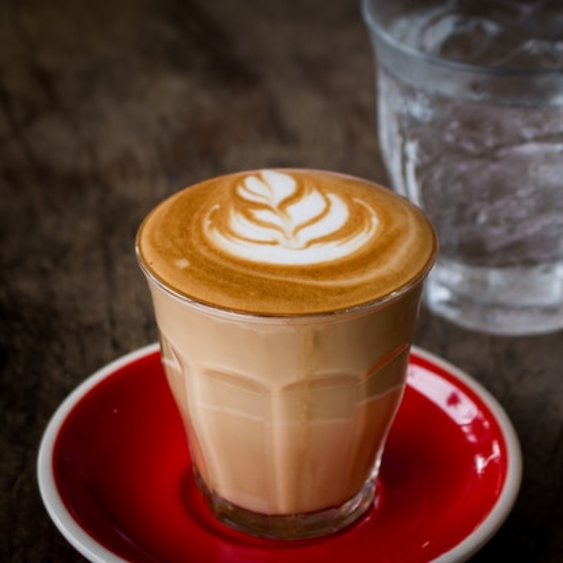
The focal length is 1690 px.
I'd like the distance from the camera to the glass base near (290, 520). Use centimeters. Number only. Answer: 47.9
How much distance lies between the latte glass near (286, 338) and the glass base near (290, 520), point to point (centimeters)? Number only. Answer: 7.5
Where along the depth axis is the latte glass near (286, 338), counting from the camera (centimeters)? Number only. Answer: 42.6
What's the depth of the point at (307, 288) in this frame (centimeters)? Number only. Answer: 42.5
